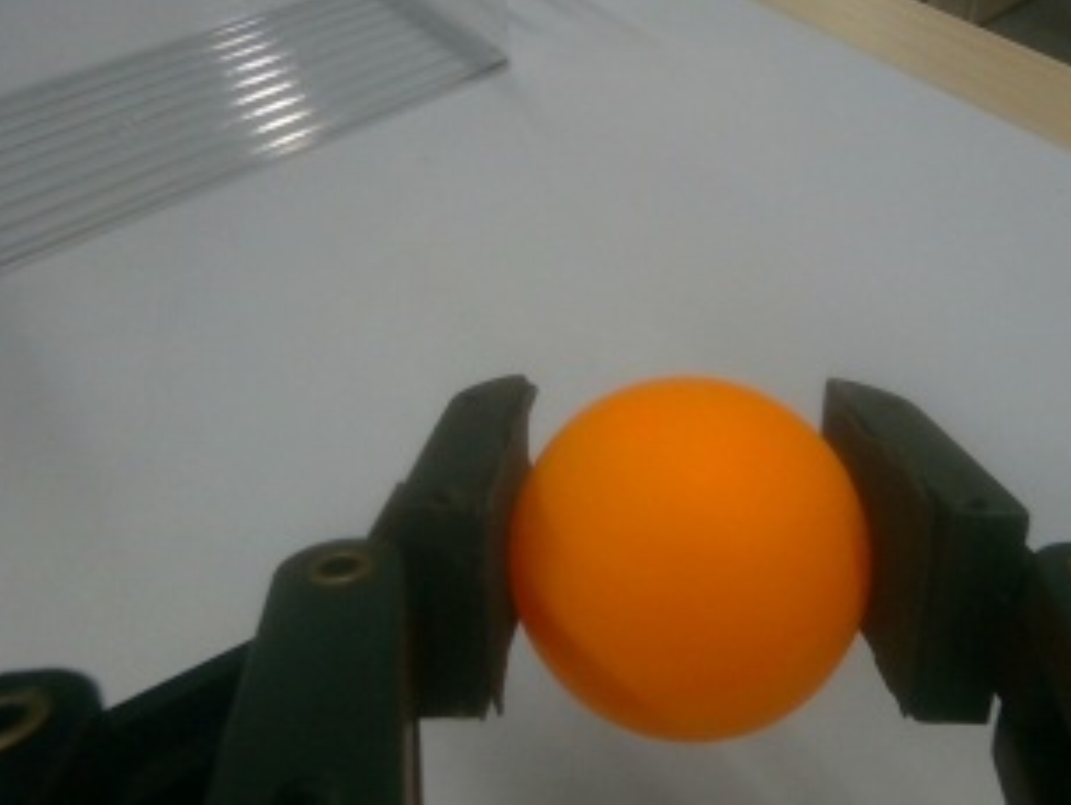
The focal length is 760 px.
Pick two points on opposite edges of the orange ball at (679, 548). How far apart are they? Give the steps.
Actual span ≈ 3.4 cm
Endpoints: (562, 431), (817, 686)
Apparent span = √((817 - 562)² + (686 - 431)²) = 361 px
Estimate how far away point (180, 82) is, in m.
0.267
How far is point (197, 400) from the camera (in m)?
0.184
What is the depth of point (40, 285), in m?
0.207
